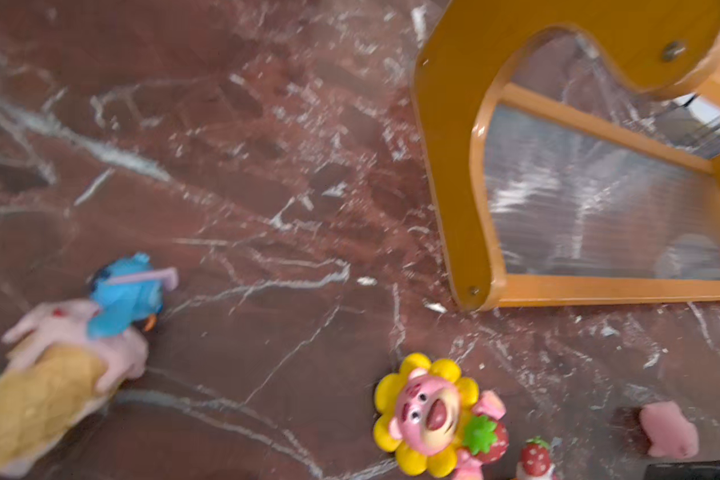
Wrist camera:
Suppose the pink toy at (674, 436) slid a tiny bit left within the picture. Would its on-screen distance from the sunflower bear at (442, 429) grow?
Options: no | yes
no

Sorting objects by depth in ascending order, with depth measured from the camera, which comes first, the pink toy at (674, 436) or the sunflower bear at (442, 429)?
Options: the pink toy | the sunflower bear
the sunflower bear

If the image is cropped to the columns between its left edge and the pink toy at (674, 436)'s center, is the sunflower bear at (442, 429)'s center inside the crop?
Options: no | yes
yes

